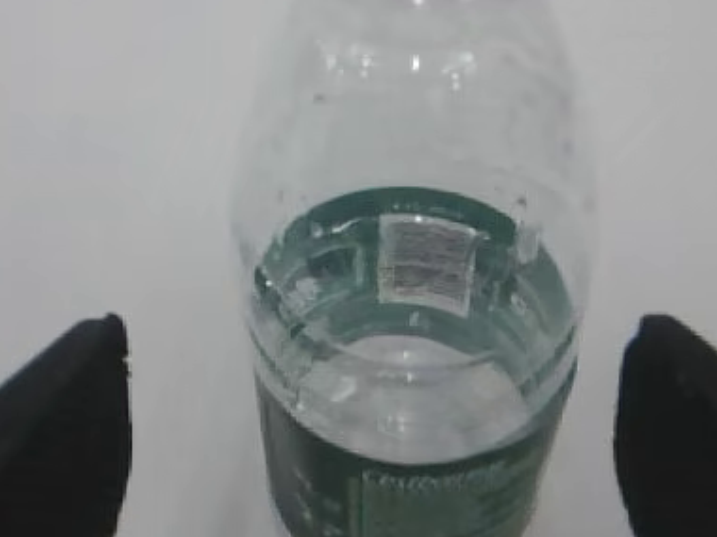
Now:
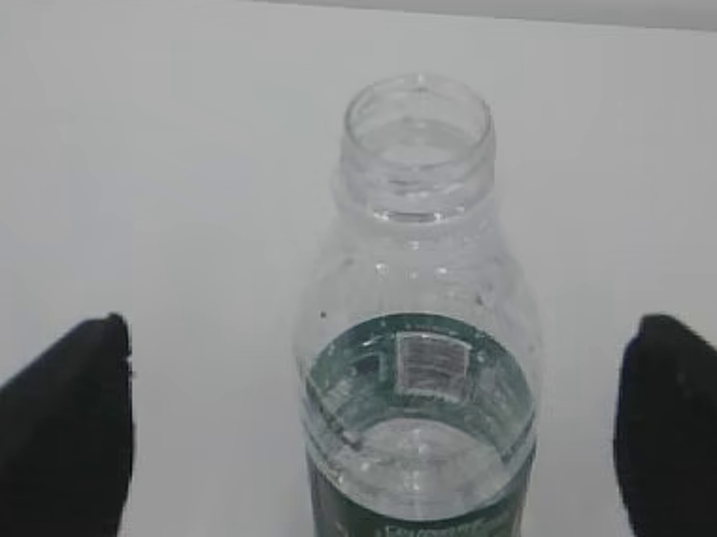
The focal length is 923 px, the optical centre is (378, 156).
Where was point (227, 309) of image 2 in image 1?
[166, 213]
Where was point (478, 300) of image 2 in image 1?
[508, 129]
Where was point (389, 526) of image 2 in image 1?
[369, 473]
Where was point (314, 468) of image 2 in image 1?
[266, 395]
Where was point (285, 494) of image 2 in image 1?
[234, 435]
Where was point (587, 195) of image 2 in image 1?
[606, 84]
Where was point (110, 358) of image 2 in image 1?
on the gripper
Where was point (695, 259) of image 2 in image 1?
out of view
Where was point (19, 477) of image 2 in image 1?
on the gripper
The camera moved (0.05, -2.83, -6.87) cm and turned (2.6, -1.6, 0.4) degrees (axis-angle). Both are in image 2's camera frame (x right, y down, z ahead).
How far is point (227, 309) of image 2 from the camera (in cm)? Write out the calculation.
In image 1: (166, 213)
Lens distortion: small
Without the rotation = (166, 213) rotated by (-2.6, 1.6, -0.4) degrees = (193, 256)
Parallax in y = 256 − 309 = -53 px
Pixels from centre = 256 − 156 = 100 px
Depth = (focal length × move down − pixels from centre × move ahead) / parallax = (923 × (-2.83) − 100 × (-6.87)) / (-53) = (-2612.09 − (-687)) / (-53) = -1925.09 / (-53) = 36.3 cm
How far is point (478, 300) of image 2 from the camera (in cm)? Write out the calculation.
In image 1: (508, 129)
Lens distortion: small
Without the rotation = (508, 129) rotated by (-2.6, 1.6, -0.4) degrees = (534, 170)
Parallax in y = 170 − 300 = -130 px
Pixels from centre = 170 − 156 = 14 px
Depth = (focal length × move down − pixels from centre × move ahead) / parallax = (923 × (-2.83) − 14 × (-6.87)) / (-130) = (-2612.09 − (-96.18)) / (-130) = -2515.91 / (-130) = 19.4 cm
